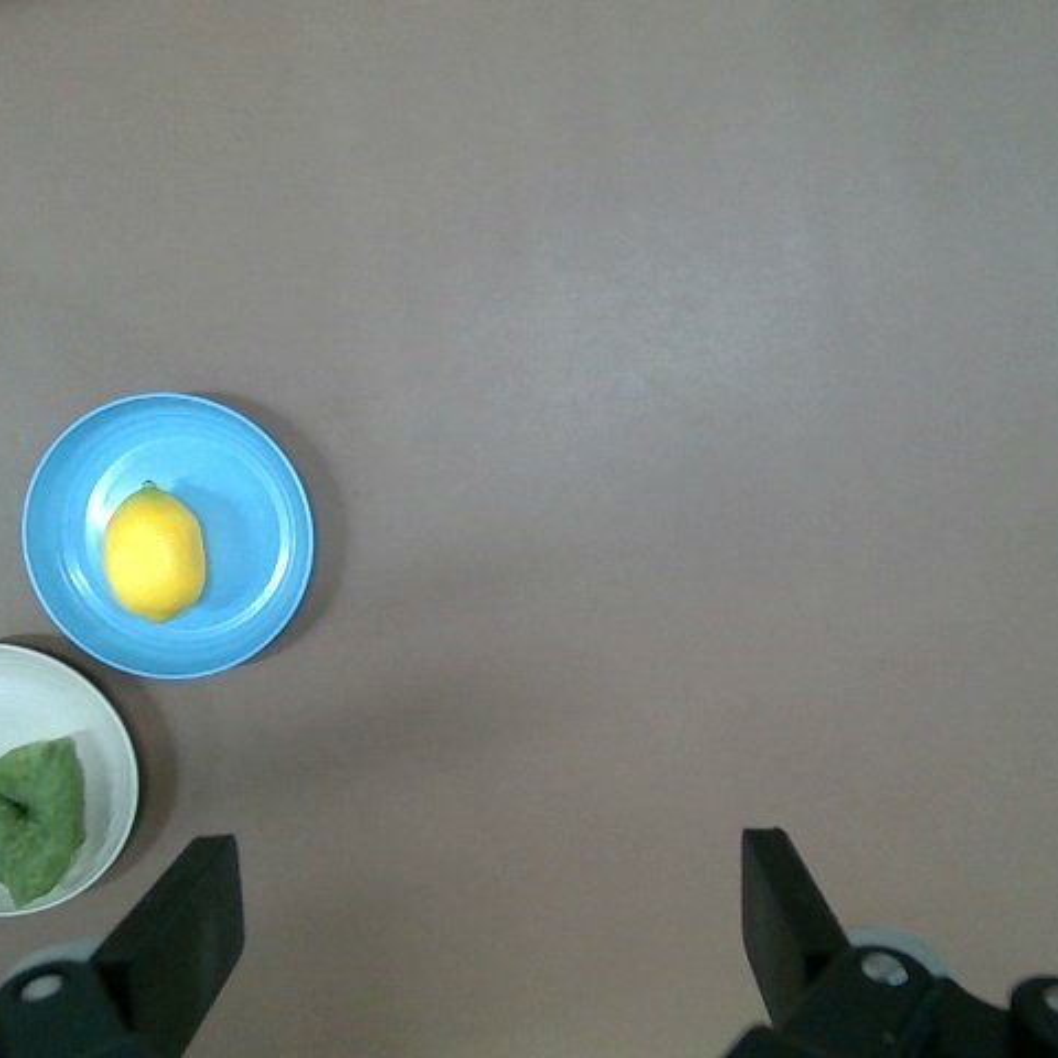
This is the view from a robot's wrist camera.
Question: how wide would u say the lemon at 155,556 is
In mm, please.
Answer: 74

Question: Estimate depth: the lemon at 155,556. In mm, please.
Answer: 542

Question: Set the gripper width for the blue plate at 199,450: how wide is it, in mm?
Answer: 194

